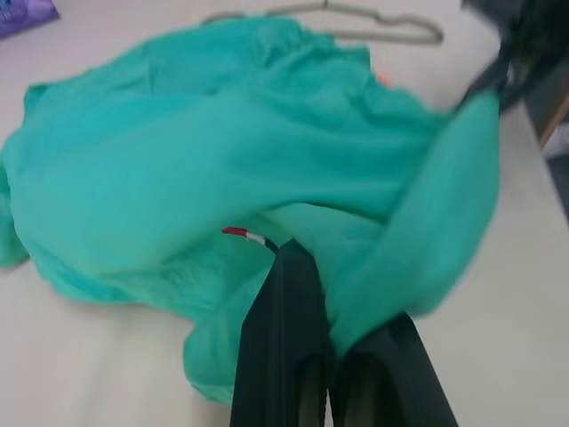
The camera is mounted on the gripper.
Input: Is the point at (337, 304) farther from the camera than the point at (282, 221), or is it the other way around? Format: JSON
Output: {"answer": "point at (282, 221)"}
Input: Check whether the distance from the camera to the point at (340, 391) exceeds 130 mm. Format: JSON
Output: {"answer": false}
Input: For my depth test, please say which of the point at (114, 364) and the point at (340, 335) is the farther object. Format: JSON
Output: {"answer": "point at (114, 364)"}
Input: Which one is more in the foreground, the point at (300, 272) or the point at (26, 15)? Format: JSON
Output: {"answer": "point at (300, 272)"}
